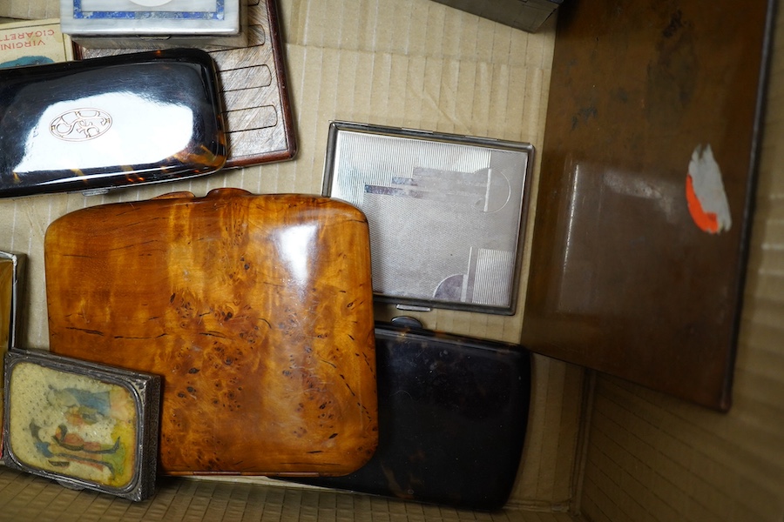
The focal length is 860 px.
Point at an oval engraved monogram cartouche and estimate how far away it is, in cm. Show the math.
Position in the image: (81, 124)
Edge pixels: (49, 129), (111, 120)
Size in pixels = √((111 − 49)² + (129 − 120)²) = 63 px
Physical size ≈ 2.6 cm
Distance = focal length × physical size / size in pixels = 860 × 2.6 / 63 = 35.5 cm
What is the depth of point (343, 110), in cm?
39.4
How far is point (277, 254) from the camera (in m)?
0.314
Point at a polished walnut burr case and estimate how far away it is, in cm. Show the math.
Position in the image: (228, 324)
Edge pixels: (58, 220), (375, 413)
Size in pixels = √((375 − 58)² + (413 − 220)²) = 371 px
Physical size ≈ 13.9 cm
Distance = focal length × physical size / size in pixels = 860 × 13.9 / 371 = 32.2 cm
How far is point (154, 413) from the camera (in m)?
0.323
